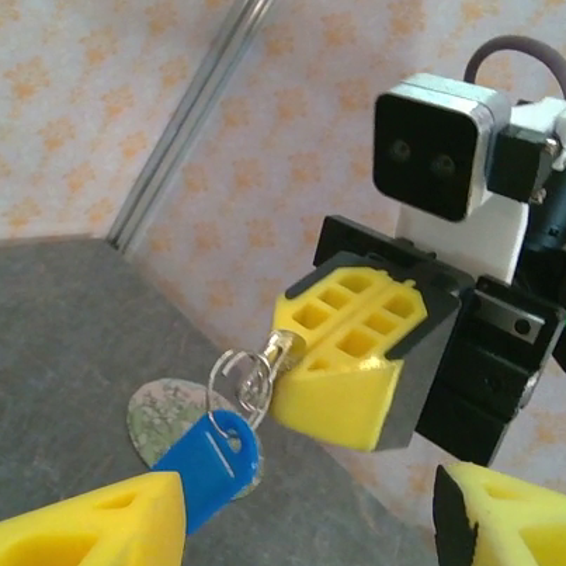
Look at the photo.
Prompt: To get to the blue tag @ (208, 461), does the keys @ (278, 351) need to travel up or down in the frame?
Response: down

Prompt: For avoiding the blue tag @ (208, 461), which lateral direction is correct for the gripper?
Response: right

Prompt: If the keys @ (278, 351) moves to the left, does it get farther from the gripper? Reply YES or NO.
Response: YES

